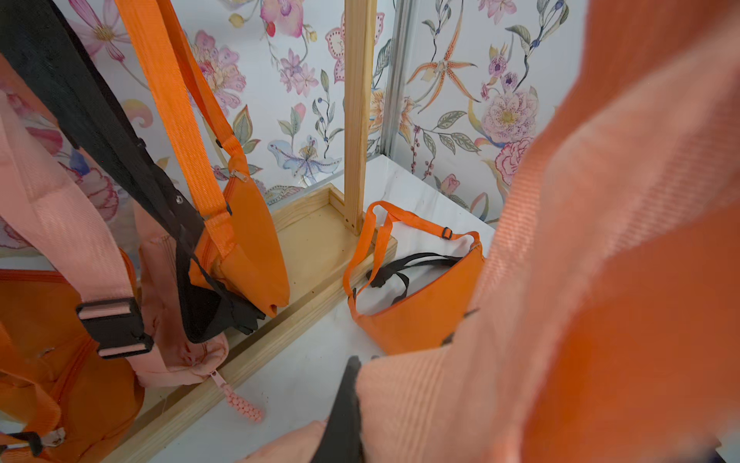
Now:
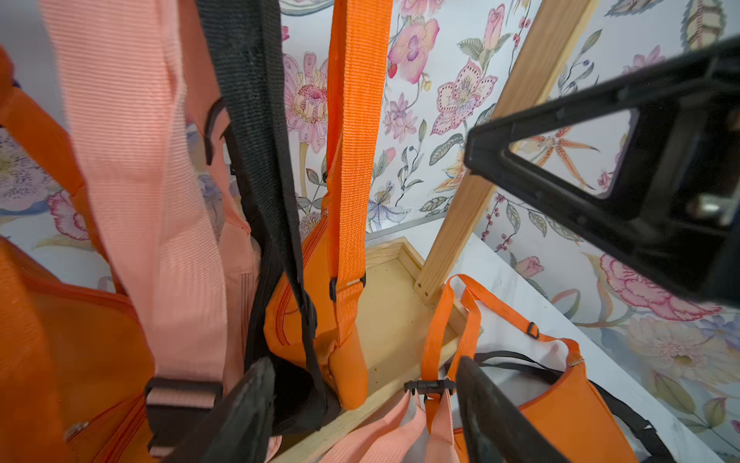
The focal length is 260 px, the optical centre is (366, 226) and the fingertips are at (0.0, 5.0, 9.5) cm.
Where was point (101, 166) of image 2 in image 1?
out of view
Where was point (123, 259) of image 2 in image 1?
[18, 223]
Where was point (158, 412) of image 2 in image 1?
[94, 323]
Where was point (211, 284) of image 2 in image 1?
[94, 230]
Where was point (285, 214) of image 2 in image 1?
[130, 174]
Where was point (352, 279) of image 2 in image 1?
[214, 208]
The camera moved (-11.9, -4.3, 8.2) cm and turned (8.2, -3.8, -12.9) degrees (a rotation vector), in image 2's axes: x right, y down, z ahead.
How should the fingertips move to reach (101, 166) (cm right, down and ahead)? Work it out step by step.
Same point in image 1: out of view, so can't triangulate
Depth ≈ 9.8 cm
Right of the camera ≈ -10.1 cm
Down from the camera ≈ -2.1 cm
Offset = (right, down, depth) - fingertips = (-10.1, -2.1, 9.8) - (0.0, 5.0, 9.5) = (-10.1, -7.1, 0.3) cm
Is that point where the fingertips would close? no
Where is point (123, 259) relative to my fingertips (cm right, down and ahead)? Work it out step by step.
Same point in image 1: (18, 223)
Lens distortion: small
Without the rotation = (18, 223) rotated by (-8.2, 3.8, 12.9) degrees = (70, 190)
Shift in y = 190 - 259 = -69 px
Pixels from centre = 190 - 226 = -36 px
Depth = (focal length * move down - pixels from centre * move ahead) / shift = (260 * (-4.3) - (-36) * 8.2) / (-69) = (-1118 - (-295.2)) / (-69) = -822.8 / (-69) = 11.9 cm
Right of the camera = (x - centre x) * depth / focal length = (123 - 366) * 11.9 / 260 = -11.1 cm
Down from the camera = (y - centre y) * depth / focal length = (259 - 226) * 11.9 / 260 = 1.5 cm
Offset = (right, down, depth) - fingertips = (-11.1, 1.5, 11.9) - (0.0, 5.0, 9.5) = (-11.1, -3.5, 2.4) cm
Is that point where the fingertips would close? no
